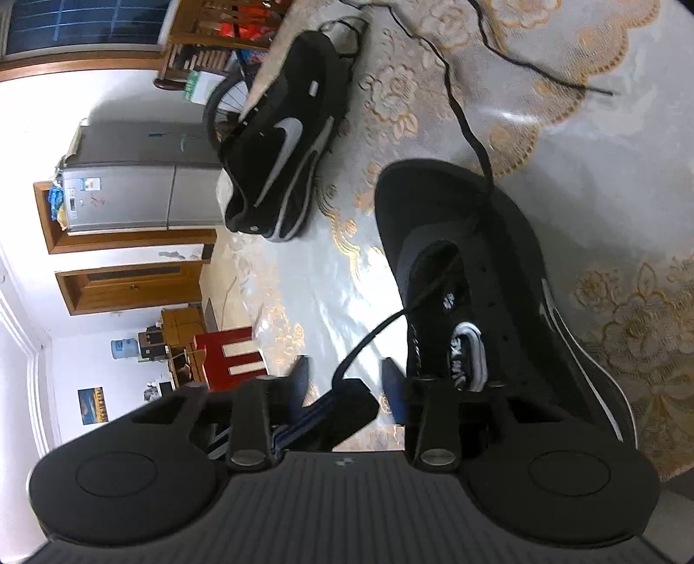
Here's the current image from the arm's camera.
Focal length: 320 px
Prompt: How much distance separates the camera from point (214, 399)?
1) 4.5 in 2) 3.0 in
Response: 2

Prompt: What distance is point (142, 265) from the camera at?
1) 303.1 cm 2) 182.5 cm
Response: 1

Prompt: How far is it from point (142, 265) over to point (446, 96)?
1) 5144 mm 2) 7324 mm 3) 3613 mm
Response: 3

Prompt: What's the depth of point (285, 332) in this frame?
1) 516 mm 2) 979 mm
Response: 1

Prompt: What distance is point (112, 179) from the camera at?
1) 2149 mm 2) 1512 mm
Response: 2

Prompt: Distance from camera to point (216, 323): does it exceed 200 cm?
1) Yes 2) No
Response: 1

